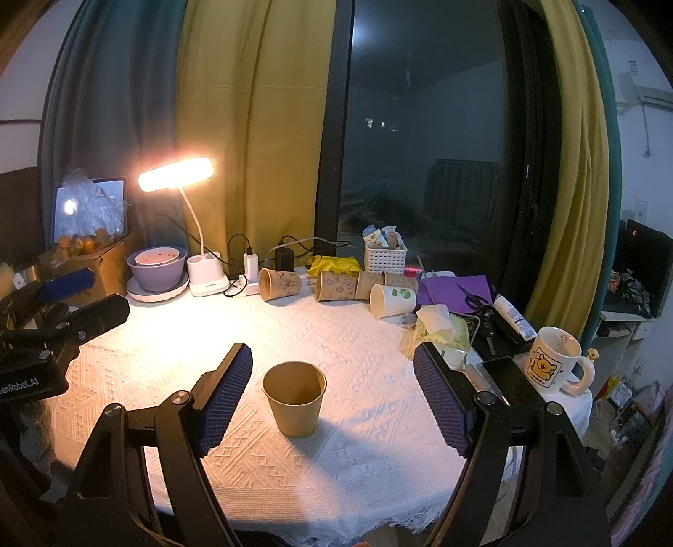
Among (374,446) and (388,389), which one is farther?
(388,389)

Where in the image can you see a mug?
(555,366)

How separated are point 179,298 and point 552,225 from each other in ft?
4.153

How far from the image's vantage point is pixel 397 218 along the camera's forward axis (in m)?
0.798

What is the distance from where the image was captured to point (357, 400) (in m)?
0.330

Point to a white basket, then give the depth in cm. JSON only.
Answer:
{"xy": [385, 255], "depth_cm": 61.4}

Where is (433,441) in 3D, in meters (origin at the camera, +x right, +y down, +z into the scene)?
(0.125, 0.208, 0.260)

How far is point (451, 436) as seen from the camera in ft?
0.223

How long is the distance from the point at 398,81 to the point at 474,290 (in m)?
0.652

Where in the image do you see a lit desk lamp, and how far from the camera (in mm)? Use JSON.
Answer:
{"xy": [177, 175], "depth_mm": 400}

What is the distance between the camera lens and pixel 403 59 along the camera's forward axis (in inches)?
23.04

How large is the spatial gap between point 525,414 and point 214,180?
0.636 m

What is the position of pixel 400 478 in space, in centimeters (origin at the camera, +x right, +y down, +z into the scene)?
(7.4, 22.4, 21.5)

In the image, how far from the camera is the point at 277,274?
0.563 meters

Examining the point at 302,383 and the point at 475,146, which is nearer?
the point at 302,383

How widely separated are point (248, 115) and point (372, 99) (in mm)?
353

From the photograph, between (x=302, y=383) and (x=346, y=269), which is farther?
(x=346, y=269)

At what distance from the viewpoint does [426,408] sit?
31.1cm

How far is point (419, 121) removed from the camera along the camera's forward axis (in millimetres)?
691

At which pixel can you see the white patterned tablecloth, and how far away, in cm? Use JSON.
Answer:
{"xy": [337, 463], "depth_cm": 23.6}

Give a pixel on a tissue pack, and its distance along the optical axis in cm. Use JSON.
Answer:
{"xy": [441, 335], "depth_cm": 37.4}

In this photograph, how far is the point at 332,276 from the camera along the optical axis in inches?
22.61

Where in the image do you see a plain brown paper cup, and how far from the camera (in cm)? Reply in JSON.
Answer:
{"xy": [295, 399], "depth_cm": 29.4}
